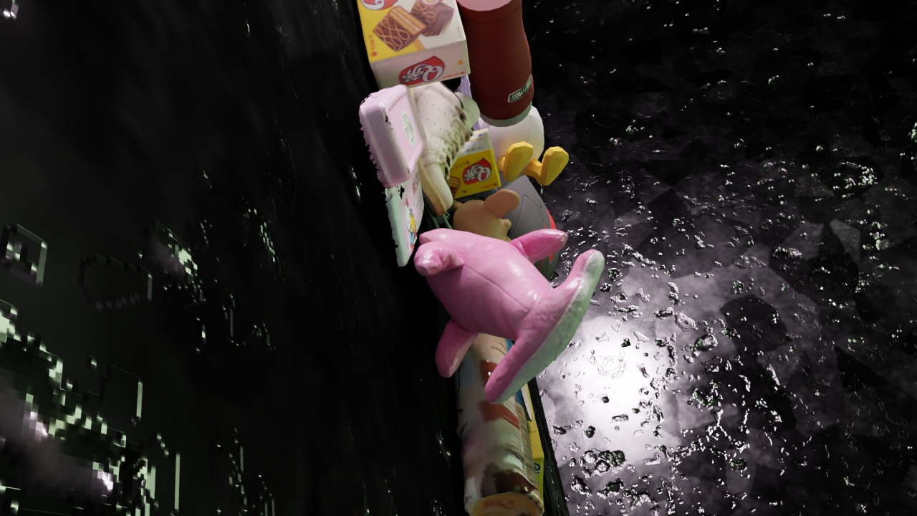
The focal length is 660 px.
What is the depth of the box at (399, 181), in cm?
65.4
